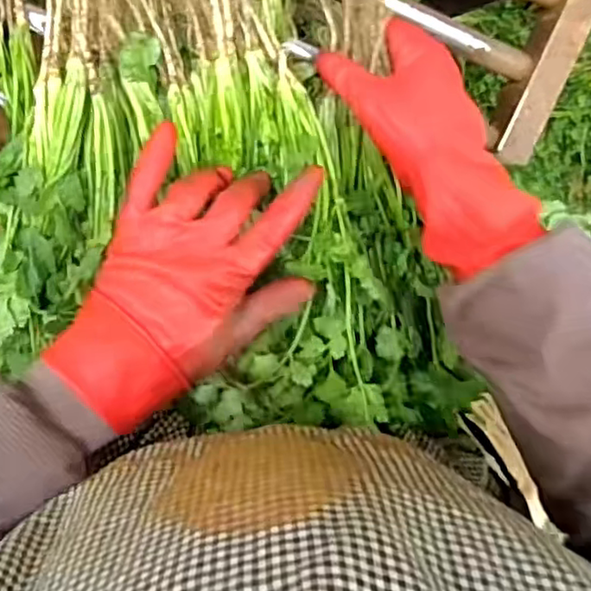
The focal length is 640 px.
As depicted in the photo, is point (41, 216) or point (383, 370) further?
point (383, 370)

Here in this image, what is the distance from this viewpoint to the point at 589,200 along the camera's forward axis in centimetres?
138.1

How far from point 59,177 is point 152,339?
0.126 metres

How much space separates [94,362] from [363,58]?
24.8 cm

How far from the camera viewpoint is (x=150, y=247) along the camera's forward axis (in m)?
0.353

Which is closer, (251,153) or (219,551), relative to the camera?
(219,551)

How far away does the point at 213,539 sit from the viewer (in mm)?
221

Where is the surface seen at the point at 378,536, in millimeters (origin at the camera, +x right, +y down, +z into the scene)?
(24, 70, 218)

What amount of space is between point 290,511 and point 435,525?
0.049 m

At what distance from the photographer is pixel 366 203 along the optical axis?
1.407ft

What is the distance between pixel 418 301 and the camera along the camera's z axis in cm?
44.5

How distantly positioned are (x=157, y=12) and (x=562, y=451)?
336 millimetres

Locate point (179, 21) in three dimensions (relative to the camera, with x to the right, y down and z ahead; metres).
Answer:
(-0.077, -0.182, 0.388)

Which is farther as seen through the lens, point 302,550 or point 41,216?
point 41,216

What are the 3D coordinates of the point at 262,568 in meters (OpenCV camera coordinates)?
(-0.011, 0.076, 0.206)

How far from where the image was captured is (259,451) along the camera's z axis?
28.1cm

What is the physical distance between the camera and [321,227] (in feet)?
1.312

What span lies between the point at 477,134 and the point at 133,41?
0.215 meters

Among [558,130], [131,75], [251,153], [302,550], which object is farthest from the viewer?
[558,130]

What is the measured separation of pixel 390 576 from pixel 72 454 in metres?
0.185

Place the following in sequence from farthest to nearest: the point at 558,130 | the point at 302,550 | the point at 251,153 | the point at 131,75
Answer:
1. the point at 558,130
2. the point at 251,153
3. the point at 131,75
4. the point at 302,550

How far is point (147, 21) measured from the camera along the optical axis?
37.6cm

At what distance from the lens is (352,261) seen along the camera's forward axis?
400mm
